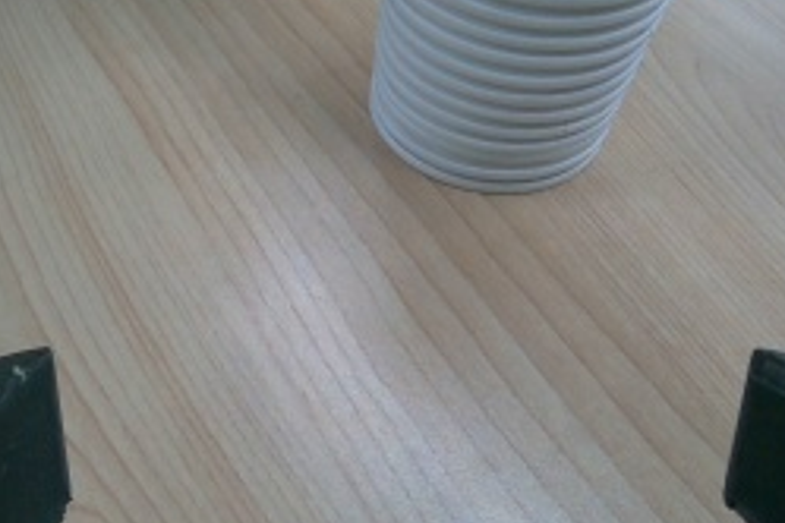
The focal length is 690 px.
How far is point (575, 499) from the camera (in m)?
0.150
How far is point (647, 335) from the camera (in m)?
0.172
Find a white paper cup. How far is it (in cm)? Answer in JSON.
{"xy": [512, 39], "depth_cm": 15.5}
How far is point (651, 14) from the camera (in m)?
0.160
